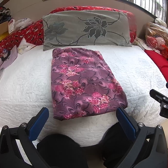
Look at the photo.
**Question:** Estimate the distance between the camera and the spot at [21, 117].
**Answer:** about 7.6 inches

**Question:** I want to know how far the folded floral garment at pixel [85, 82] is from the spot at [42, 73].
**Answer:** about 7.7 inches

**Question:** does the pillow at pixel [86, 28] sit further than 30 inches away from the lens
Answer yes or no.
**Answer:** no

